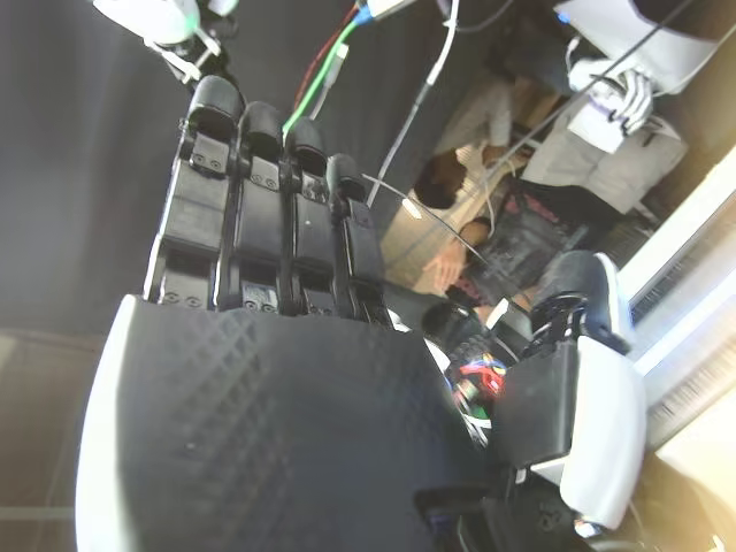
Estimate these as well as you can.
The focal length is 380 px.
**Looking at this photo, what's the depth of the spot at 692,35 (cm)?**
approx. 60.1 cm

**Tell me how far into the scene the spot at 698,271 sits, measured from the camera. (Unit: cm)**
approx. 39.3 cm

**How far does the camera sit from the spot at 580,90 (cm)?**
approx. 79.8 cm

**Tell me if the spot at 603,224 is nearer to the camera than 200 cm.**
yes

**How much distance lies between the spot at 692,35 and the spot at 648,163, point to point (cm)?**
approx. 49.6 cm

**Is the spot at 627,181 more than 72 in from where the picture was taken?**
no

